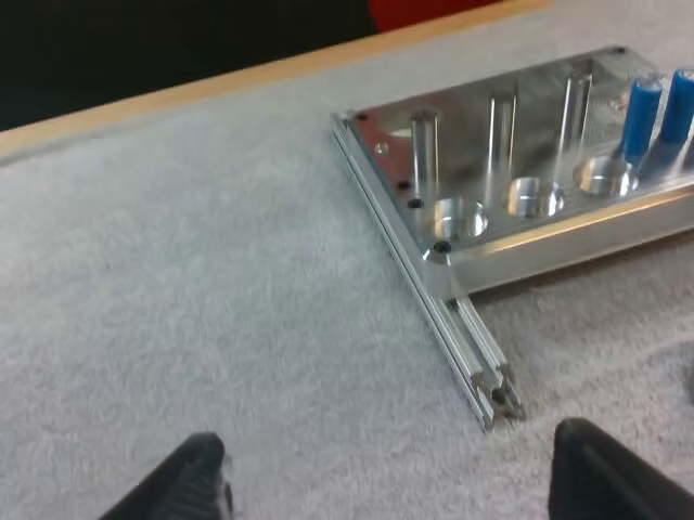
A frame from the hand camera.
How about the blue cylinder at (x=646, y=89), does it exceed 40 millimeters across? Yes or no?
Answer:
No
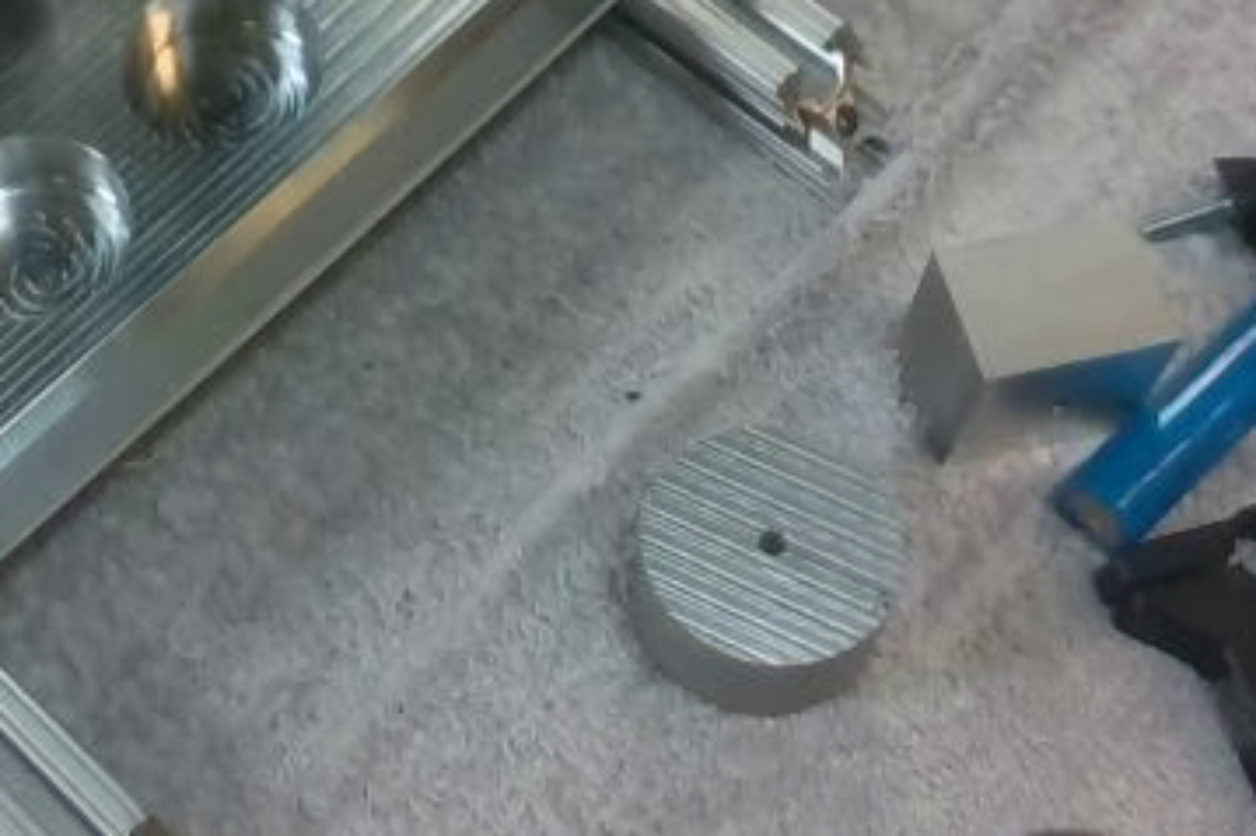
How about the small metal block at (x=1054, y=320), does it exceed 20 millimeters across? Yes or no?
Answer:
Yes
